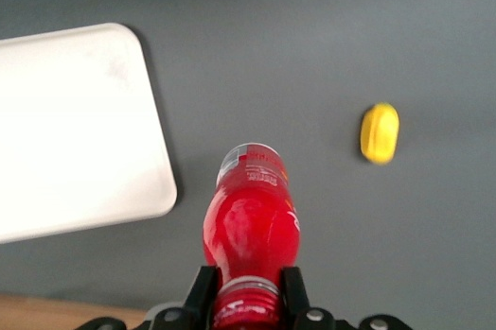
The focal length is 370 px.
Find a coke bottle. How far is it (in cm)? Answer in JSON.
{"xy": [250, 225], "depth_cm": 16.7}
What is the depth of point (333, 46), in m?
0.490
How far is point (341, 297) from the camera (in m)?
0.615
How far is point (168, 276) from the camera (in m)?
0.574
